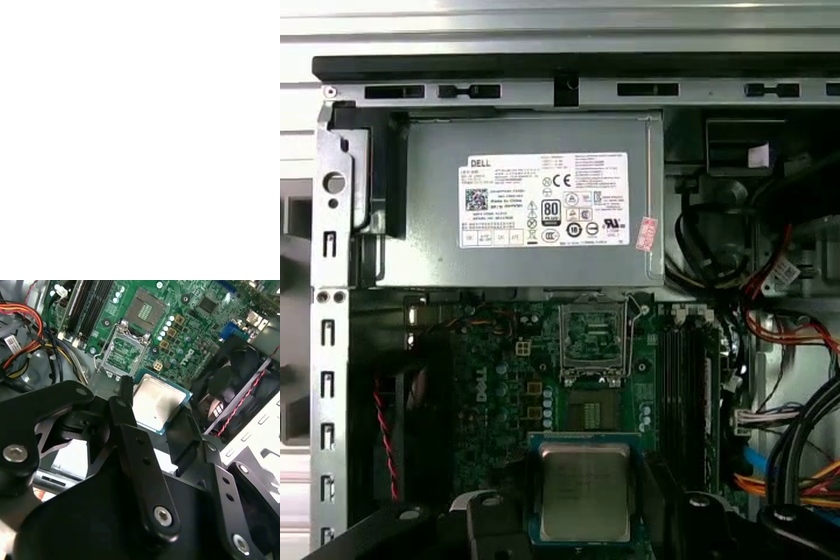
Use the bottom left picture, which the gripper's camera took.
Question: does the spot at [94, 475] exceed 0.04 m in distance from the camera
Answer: Yep.

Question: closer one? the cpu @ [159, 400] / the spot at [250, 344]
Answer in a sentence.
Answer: Measured from the camera, the closer of the cpu @ [159, 400] and the spot at [250, 344] is the cpu @ [159, 400].

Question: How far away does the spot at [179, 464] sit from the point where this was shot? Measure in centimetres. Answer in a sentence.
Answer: Seen from the camera, the spot at [179, 464] lies at a depth of 13.1 cm.

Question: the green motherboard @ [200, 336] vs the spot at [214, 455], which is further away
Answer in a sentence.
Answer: Of the green motherboard @ [200, 336] and the spot at [214, 455], the one with the larger depth is the green motherboard @ [200, 336].

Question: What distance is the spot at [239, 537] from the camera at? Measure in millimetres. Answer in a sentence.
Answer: The range from the camera to the spot at [239, 537] is 69 mm.

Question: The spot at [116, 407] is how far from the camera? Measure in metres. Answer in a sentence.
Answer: In camera coordinates, the spot at [116, 407] has a depth of 0.109 m.

